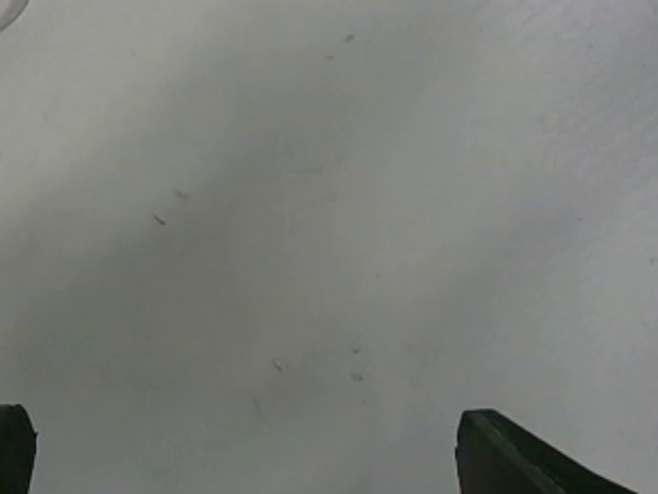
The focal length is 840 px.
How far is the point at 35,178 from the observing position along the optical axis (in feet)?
0.629

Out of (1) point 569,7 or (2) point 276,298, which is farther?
(2) point 276,298

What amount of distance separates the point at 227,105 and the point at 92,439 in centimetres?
9.2

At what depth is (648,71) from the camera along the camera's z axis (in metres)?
0.173

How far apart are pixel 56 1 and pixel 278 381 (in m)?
0.098

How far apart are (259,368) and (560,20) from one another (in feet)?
0.328

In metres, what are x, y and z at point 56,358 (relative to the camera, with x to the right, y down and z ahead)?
(-0.068, 0.028, 0.203)

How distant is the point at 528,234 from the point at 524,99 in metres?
0.028

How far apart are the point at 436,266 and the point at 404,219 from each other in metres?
0.013

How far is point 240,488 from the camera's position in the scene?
8.19 inches

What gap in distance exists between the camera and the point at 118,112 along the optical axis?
186 millimetres

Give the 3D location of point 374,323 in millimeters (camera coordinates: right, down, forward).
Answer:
(10, 18, 193)

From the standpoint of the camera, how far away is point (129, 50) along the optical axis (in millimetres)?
182

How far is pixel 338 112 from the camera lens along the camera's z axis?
181 millimetres

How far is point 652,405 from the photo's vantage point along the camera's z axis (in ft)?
0.628

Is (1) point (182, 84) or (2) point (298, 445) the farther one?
(2) point (298, 445)

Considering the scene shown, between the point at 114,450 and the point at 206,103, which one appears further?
the point at 114,450

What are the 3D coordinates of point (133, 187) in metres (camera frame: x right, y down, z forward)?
(-0.045, -0.013, 0.190)

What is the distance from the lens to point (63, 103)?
0.186 m

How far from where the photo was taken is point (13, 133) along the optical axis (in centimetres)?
18.9

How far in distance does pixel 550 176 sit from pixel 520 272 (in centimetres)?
2.2
